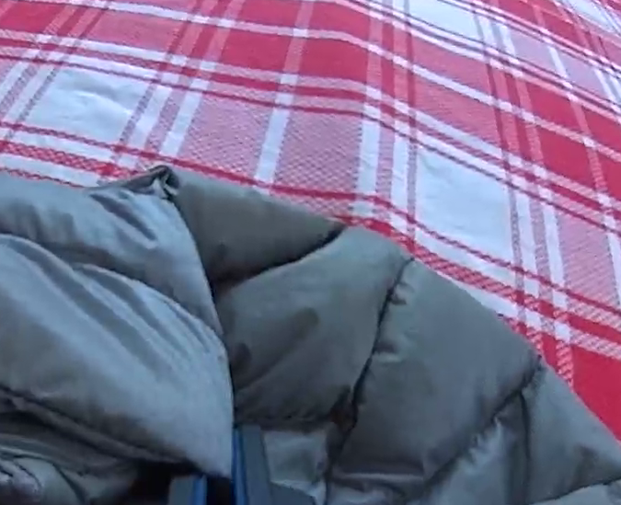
As far as I can tell, the point at (288, 81) is 24.1 centimetres from the camera.
Of the point at (48, 22) and the point at (293, 382), the camera is farther from the point at (48, 22).
Of the point at (58, 205) and the point at (270, 164), nearest the camera position is the point at (58, 205).
The depth of the point at (349, 4) is 29.7 centimetres.
The distance between the lens and the point at (517, 428) is 13.1 centimetres.
The 3D distance between the point at (58, 205) and the point at (293, 382) comes to 7.2 centimetres.
